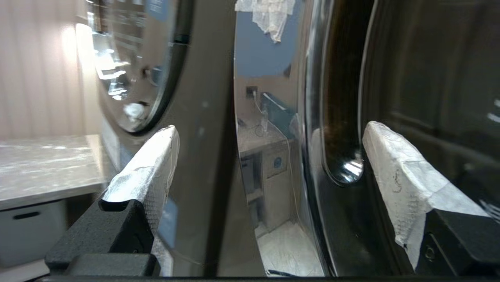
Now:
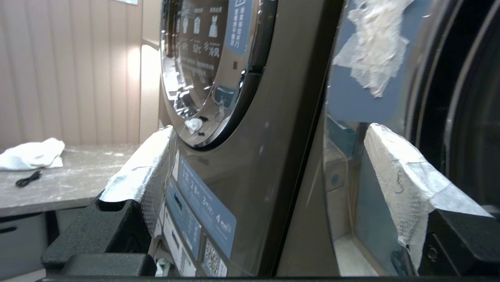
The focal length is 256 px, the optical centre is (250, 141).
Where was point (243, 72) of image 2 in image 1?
[169, 43]
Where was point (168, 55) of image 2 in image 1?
[100, 30]
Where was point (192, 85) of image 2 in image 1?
[128, 64]
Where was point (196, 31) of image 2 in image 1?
[123, 0]
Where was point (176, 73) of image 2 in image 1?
[110, 51]
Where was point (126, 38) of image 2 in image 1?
[57, 15]
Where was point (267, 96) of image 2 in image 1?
[196, 68]
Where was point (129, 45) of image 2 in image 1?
[61, 23]
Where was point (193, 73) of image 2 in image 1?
[127, 51]
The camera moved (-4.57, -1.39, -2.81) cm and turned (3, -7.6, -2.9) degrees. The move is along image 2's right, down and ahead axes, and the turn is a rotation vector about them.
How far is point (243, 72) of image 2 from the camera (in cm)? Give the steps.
Same point in image 1: (169, 43)
Lens distortion: small
With the camera's turn undone = (169, 43) rotated by (-3, 7.6, 2.9) degrees = (211, 58)
Shift in x = 211 - 243 = -32 px
Pixels from centre = 211 - 250 = -39 px
Depth = (focal length * move right - pixels from centre * move ahead) / shift = (256 * (-4.57) - (-39) * (-2.81)) / (-32) = (-1169.92 - 109.59) / (-32) = -1279.51 / (-32) = 40.0 cm
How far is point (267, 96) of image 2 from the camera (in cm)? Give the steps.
Same point in image 1: (196, 68)
Lens distortion: small
With the camera's turn undone = (196, 68) rotated by (-3, 7.6, 2.9) degrees = (234, 82)
Shift in x = 234 - 267 = -33 px
Pixels from centre = 234 - 250 = -16 px
Depth = (focal length * move right - pixels from centre * move ahead) / shift = (256 * (-4.57) - (-16) * (-2.81)) / (-33) = (-1169.92 - 44.96) / (-33) = -1214.88 / (-33) = 36.8 cm
